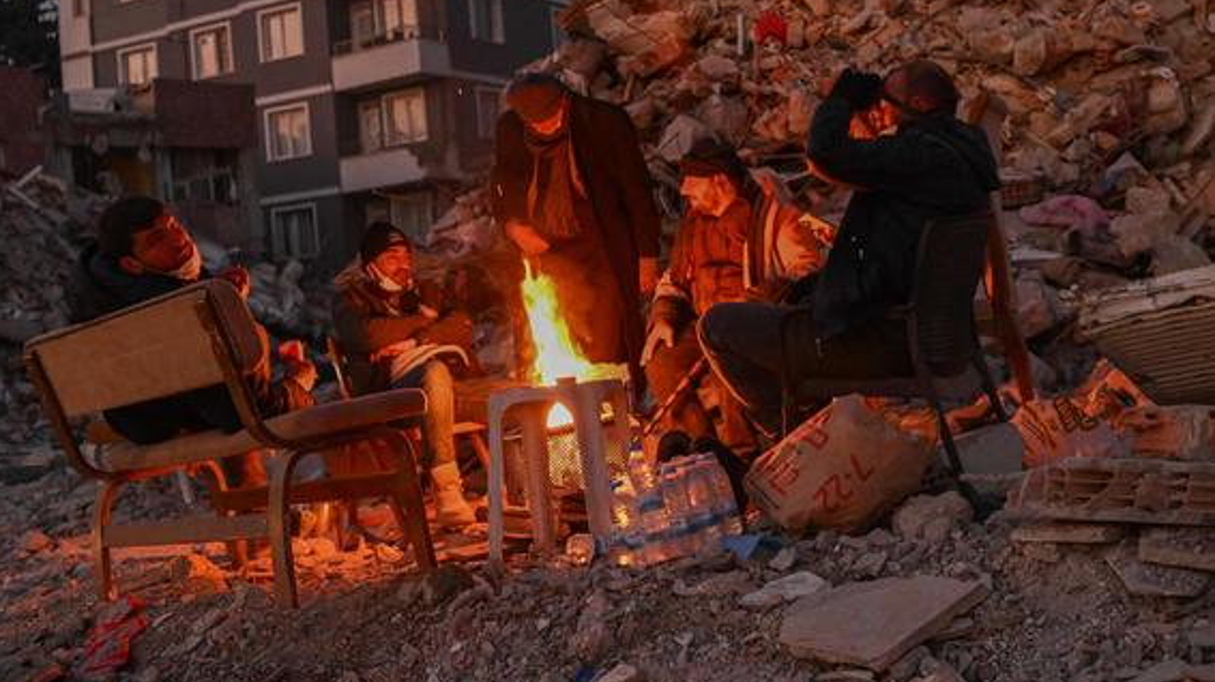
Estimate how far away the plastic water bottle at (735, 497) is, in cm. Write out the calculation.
Edge pixels: (713, 450), (743, 530)
Actual size ~ 27.6 cm
Size in pixels = sqrt((743 - 713)**2 + (530 - 450)**2) = 85 px
Focal length ~ 1350 px
Distance = focal length * actual size / size in pixels = 1350 * 27.6 / 85 = 438.4 cm
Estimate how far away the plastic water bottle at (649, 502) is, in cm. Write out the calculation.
Edge pixels: (643, 454), (657, 564)
Actual size ~ 35.0 cm
Size in pixels = sqrt((657 - 643)**2 + (564 - 454)**2) = 111 px
Distance = focal length * actual size / size in pixels = 1350 * 35.0 / 111 = 425.7 cm
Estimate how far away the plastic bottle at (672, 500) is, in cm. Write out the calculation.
Edge pixels: (672, 461), (678, 554)
Actual size ~ 29.6 cm
Size in pixels = sqrt((678 - 672)**2 + (554 - 461)**2) = 93 px
Distance = focal length * actual size / size in pixels = 1350 * 29.6 / 93 = 429.7 cm
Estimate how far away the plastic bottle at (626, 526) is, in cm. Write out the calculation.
Edge pixels: (625, 474), (623, 567)
Actual size ~ 30.0 cm
Size in pixels = sqrt((625 - 623)**2 + (567 - 474)**2) = 93 px
Distance = focal length * actual size / size in pixels = 1350 * 30.0 / 93 = 435.5 cm
